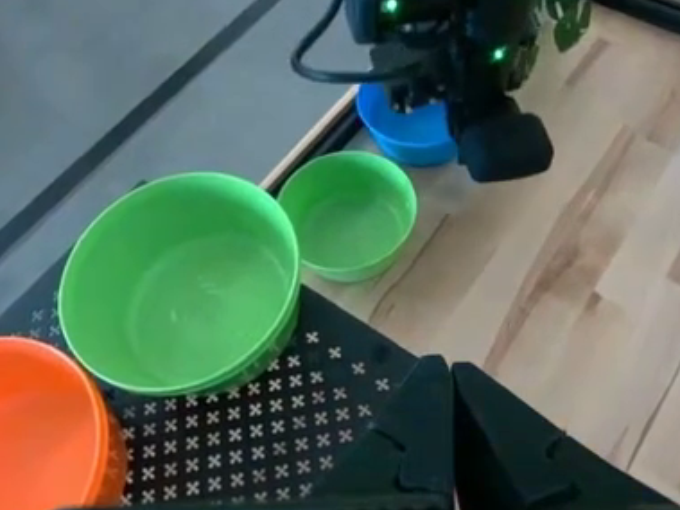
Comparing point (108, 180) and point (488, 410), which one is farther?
point (108, 180)

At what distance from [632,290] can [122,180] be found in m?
1.551

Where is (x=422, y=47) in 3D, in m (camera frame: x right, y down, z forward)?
(0.058, -0.144, 0.406)

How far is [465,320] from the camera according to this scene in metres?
0.474

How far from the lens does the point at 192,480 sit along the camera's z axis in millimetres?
295

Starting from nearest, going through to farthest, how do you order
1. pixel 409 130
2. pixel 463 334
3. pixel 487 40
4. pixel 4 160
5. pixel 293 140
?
pixel 487 40 → pixel 463 334 → pixel 409 130 → pixel 293 140 → pixel 4 160

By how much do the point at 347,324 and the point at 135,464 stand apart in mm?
130

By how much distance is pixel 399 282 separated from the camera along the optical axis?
50.1 cm

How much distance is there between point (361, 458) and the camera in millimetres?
68

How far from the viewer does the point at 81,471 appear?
293mm

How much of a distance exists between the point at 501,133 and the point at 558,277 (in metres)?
0.141

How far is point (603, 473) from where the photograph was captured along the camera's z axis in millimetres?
61

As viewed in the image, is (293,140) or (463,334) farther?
(293,140)

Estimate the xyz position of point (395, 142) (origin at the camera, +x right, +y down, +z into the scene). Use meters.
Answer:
(0.051, -0.100, 0.522)

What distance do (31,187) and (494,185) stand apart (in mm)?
1617

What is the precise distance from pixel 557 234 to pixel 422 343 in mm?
157

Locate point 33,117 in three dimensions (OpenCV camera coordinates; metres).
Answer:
(-0.941, -0.422, 1.924)

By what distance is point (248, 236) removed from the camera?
1.120ft

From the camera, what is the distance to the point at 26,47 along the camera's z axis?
6.885 ft

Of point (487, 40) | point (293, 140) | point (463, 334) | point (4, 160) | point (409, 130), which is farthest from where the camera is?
point (4, 160)

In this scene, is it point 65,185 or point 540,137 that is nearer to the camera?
point 540,137

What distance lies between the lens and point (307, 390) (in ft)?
1.009

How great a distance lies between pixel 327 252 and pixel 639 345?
0.896 ft
